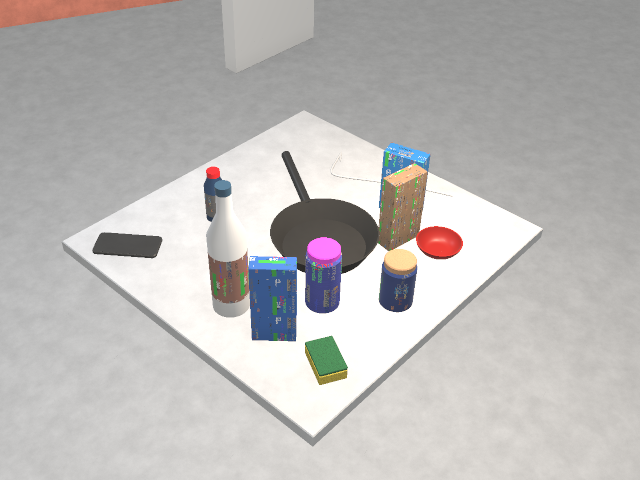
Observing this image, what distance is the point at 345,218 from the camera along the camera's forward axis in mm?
1785

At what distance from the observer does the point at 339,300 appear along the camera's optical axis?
1575 millimetres

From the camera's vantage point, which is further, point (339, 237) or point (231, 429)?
point (231, 429)

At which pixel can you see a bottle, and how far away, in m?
(227, 257), 1.451 m

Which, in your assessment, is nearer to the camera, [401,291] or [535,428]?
[401,291]

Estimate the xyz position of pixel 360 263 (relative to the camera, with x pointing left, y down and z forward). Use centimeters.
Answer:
(-8.7, 5.1, 167.3)

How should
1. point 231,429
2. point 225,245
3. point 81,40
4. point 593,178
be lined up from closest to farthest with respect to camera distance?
point 225,245, point 231,429, point 593,178, point 81,40

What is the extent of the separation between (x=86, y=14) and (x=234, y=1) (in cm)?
109.0

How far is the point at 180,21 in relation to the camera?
4.02 metres

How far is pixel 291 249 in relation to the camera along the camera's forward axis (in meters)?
1.71

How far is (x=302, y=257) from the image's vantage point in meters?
1.69

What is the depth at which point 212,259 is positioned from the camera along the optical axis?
1468 millimetres

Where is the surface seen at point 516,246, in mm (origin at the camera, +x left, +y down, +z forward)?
(-442, 15, 1743)

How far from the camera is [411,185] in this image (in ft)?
5.37

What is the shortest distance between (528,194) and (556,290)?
0.52 meters

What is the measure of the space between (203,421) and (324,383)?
790mm

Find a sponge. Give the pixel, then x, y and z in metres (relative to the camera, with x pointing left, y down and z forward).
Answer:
[326,360], at (-0.012, 0.223, 1.434)

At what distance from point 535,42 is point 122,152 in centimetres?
215.9

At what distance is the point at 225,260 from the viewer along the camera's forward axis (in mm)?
1456
